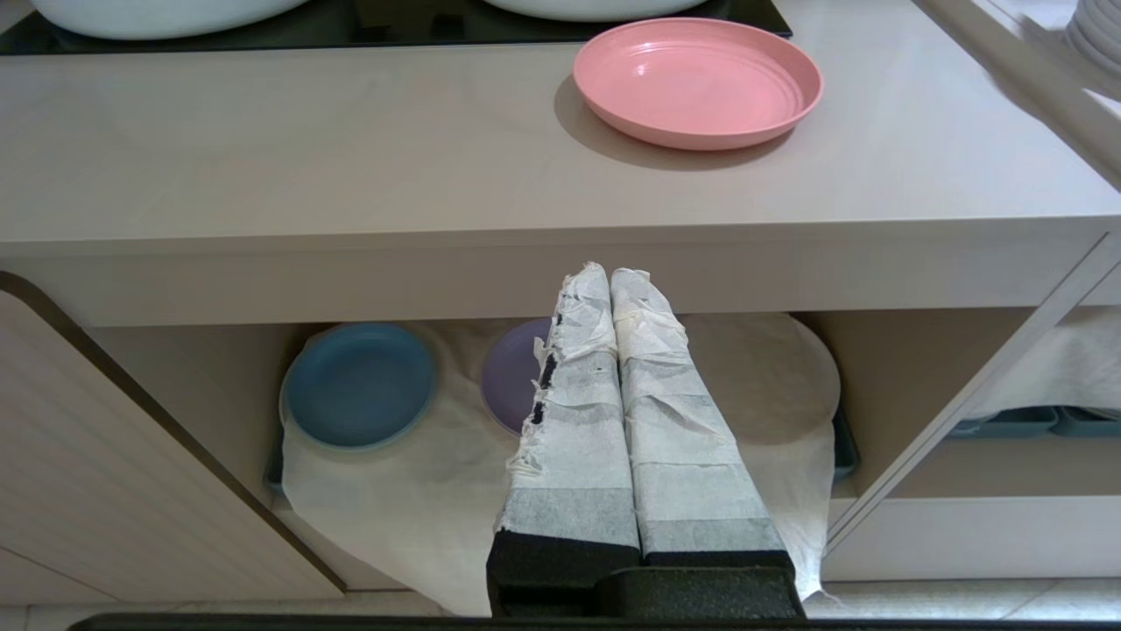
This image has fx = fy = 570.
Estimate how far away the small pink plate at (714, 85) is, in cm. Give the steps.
Real size ~ 19.2 cm
Edge pixels: (572, 77), (823, 92)
Size in pixels = sqrt((823 - 572)**2 + (92 - 77)**2) = 251 px
Distance from the camera = focal length * real size / size in pixels = 570 * 19.2 / 251 = 43.6 cm
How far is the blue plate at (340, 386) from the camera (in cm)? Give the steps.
Real size ~ 20.0 cm
Edge pixels: (282, 386), (437, 386)
Size in pixels = 437 - 282 = 155 px
Distance from the camera = focal length * real size / size in pixels = 570 * 20.0 / 155 = 73.5 cm
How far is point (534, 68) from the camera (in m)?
0.506
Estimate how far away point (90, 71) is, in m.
0.516
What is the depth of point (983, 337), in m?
0.517
